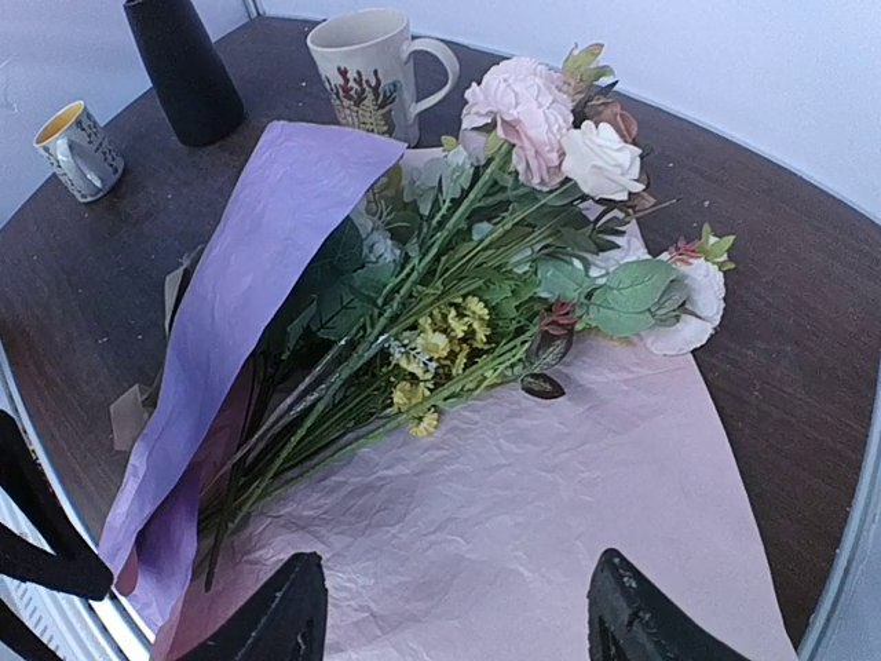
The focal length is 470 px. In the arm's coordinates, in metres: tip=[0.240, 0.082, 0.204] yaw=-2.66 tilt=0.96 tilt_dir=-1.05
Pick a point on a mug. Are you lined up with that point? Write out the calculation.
Mug: pixel (362, 51)
Spot straight below the gripper: (473, 581)
Offset right in the image ≈ -0.072 m
Offset up in the image ≈ 0.368 m
Image right, in the arm's axes = (cos(yaw), sin(yaw)) = (cos(-2.66), sin(-2.66)) = (-0.886, -0.463)
Image up, in the arm's axes = (-sin(yaw), cos(yaw)) = (0.463, -0.886)
Move = offset right × image right + offset up × image up = -0.072 × (-0.886, -0.463) + 0.368 × (0.463, -0.886) = (0.234, -0.293) m
New position = tip + move = (0.240, 0.082) + (0.234, -0.293) = (0.474, -0.211) m
Distance to move = √(0.234² + (-0.293)²) = 0.375 m
Lined up (within 0.02 m)? 0.375 ≥ 0.02, so no
